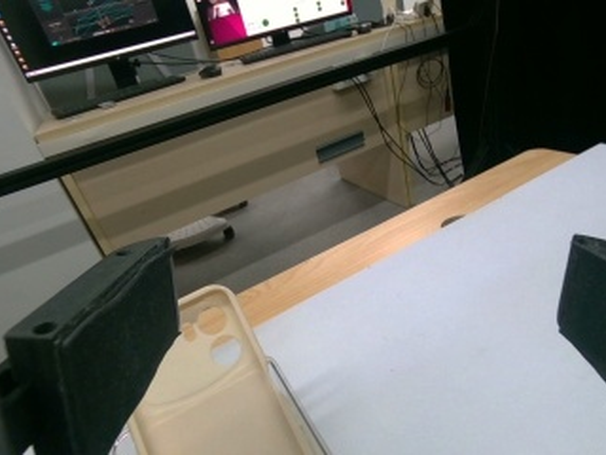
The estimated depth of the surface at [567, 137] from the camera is 5 feet.
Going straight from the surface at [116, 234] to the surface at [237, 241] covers 2 feet.
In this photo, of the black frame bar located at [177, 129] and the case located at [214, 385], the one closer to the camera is the case.
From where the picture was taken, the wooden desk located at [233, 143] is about 5 feet away.
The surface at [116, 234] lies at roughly 4 feet from the camera.
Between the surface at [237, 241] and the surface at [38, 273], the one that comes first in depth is the surface at [38, 273].
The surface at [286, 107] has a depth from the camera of 5 feet.
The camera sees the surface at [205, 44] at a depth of 5 feet.
